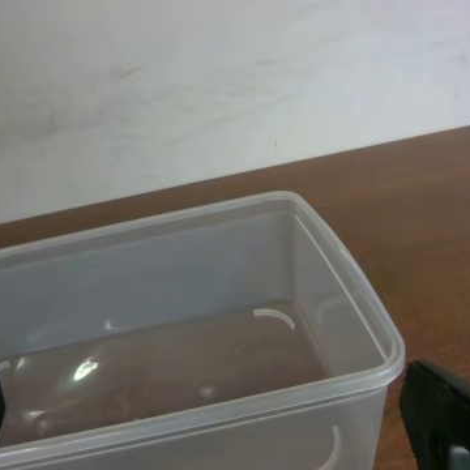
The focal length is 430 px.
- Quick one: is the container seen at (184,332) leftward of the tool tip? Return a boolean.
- True
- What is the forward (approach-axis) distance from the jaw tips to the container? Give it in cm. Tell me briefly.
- Around 21.8 cm to go.
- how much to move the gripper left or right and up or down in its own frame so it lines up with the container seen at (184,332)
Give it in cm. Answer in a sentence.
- You'd move 1.7 cm left and 16.0 cm down.
